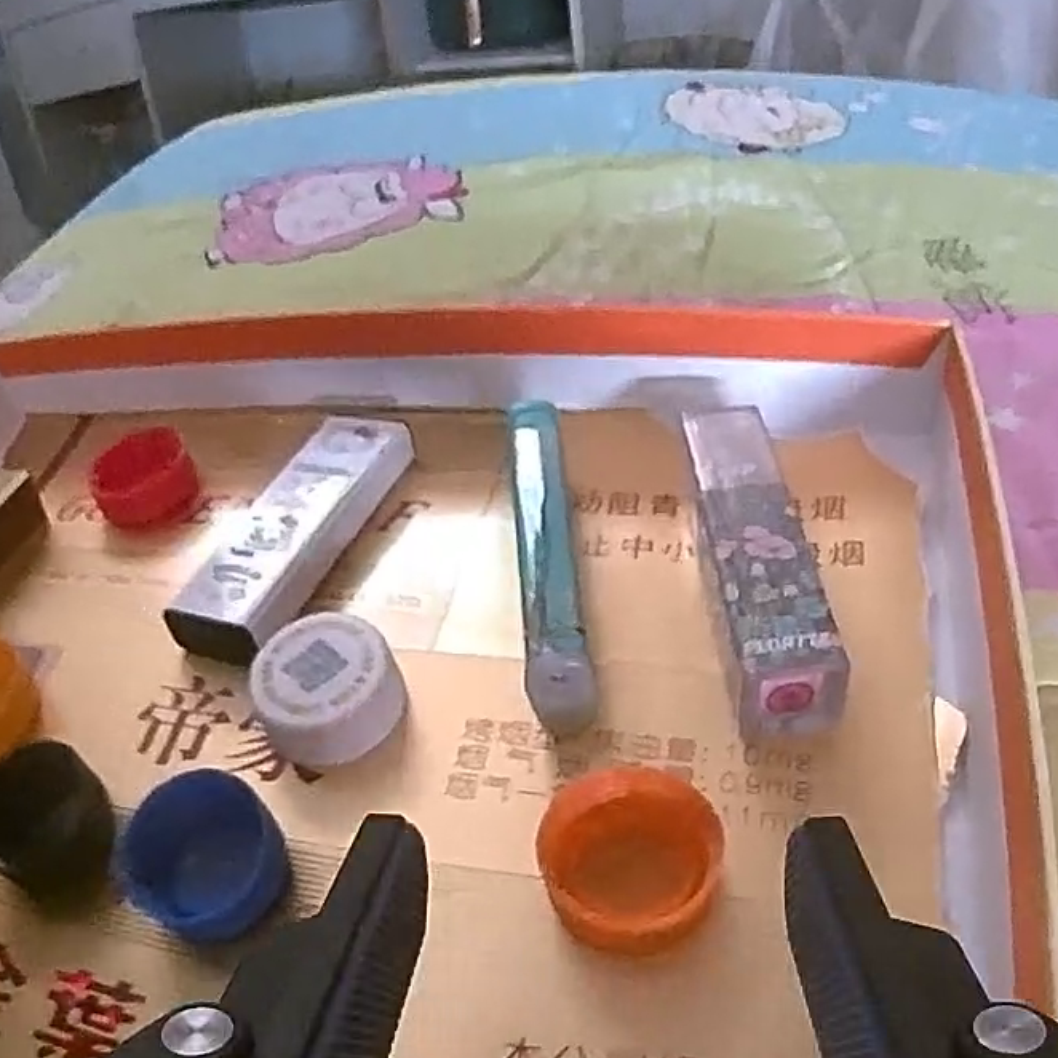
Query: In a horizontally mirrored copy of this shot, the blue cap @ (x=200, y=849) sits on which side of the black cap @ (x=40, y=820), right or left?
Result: left
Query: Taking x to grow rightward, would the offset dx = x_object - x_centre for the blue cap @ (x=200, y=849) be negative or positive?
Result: negative
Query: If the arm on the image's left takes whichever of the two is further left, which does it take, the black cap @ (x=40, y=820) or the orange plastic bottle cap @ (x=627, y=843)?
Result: the black cap
